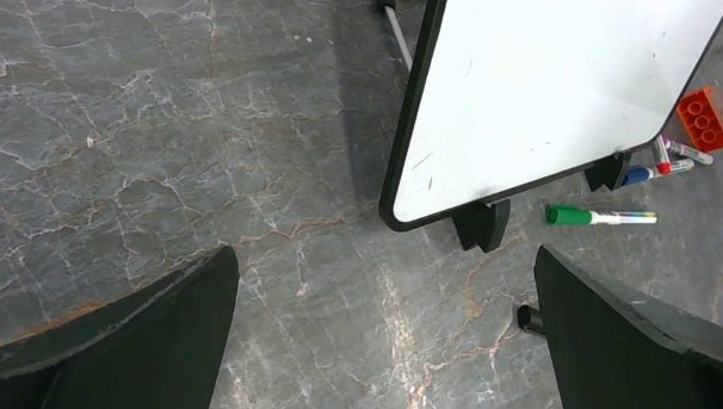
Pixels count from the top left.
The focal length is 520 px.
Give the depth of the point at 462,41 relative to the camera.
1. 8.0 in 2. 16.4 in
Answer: 1
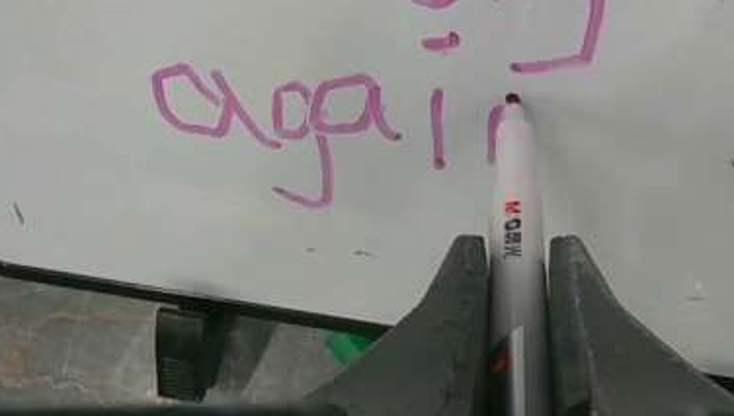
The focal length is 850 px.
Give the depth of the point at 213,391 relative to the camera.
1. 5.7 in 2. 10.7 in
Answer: 2
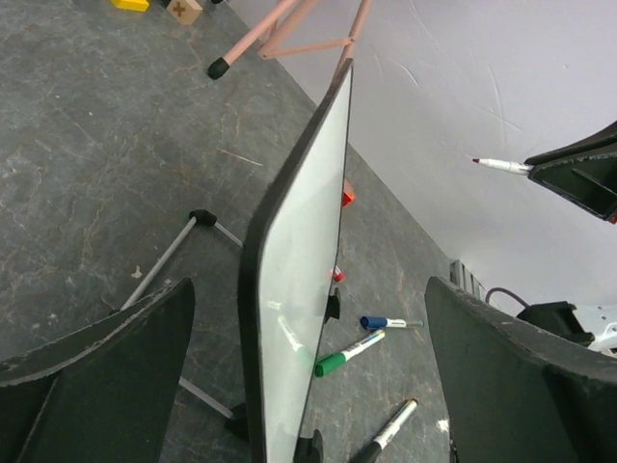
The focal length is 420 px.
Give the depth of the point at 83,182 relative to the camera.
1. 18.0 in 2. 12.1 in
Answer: 2
